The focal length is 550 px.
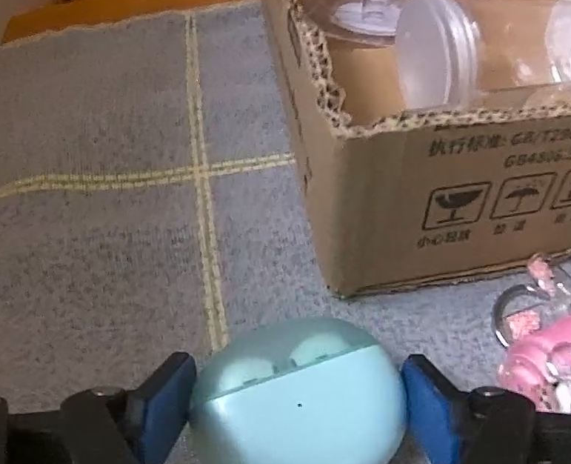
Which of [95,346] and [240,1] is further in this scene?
[240,1]

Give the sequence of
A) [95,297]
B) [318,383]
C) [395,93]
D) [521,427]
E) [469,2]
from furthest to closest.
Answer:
1. [469,2]
2. [395,93]
3. [95,297]
4. [318,383]
5. [521,427]

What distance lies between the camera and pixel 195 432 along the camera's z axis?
12.7cm

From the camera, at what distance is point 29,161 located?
0.235 meters

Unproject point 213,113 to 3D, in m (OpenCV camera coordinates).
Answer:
(-0.034, -0.056, 0.255)

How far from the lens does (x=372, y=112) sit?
0.739ft

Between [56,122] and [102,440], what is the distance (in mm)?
209

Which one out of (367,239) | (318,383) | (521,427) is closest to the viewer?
(521,427)

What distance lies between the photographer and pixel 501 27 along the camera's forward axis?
287 mm

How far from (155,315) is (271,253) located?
48mm

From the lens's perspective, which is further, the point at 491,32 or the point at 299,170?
the point at 491,32

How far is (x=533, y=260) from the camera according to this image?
188mm

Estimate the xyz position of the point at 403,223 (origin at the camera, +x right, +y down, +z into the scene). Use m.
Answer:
(0.035, -0.003, 0.160)

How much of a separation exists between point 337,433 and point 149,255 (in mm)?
108

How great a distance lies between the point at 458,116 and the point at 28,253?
16.4cm

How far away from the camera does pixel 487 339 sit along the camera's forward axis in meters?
0.178

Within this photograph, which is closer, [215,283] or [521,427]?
[521,427]

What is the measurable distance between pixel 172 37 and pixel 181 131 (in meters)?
0.087

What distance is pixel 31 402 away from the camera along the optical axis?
0.532 feet

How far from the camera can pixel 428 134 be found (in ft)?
0.441

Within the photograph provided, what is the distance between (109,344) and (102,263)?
0.035 metres

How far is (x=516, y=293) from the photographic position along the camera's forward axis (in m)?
0.186

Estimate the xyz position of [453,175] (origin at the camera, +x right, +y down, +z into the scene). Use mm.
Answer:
(47, -16, 148)
